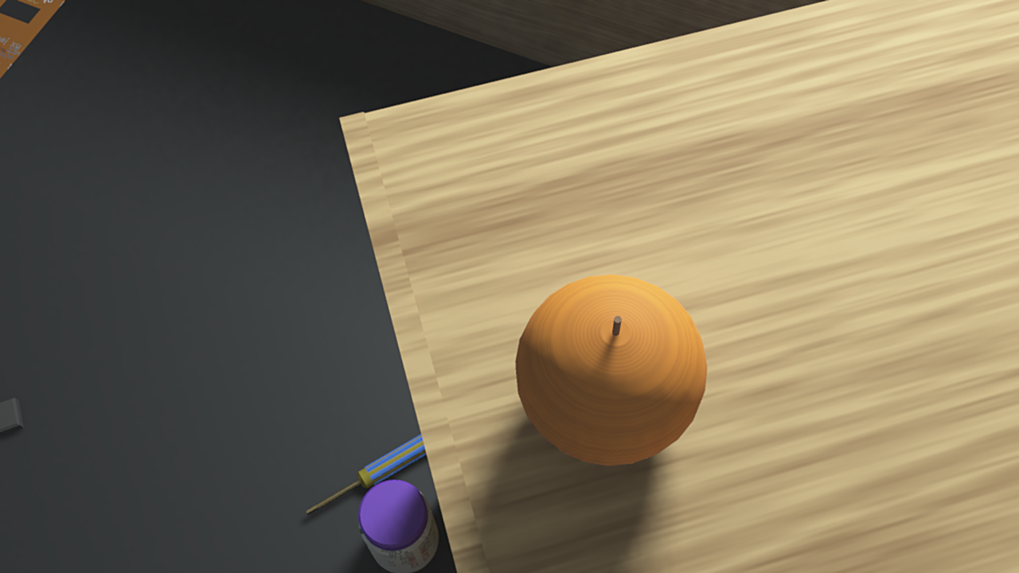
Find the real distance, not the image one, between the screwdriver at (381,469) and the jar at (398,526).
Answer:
110 mm.
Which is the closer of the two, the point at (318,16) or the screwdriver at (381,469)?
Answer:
The screwdriver at (381,469).
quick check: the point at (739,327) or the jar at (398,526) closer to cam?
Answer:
The point at (739,327).
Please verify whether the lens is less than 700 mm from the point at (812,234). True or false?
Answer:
True.
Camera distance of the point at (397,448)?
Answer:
990 mm.
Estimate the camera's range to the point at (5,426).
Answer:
1010 mm.
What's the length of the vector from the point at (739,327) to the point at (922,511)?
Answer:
94 mm.
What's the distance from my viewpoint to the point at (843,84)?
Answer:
475 mm.
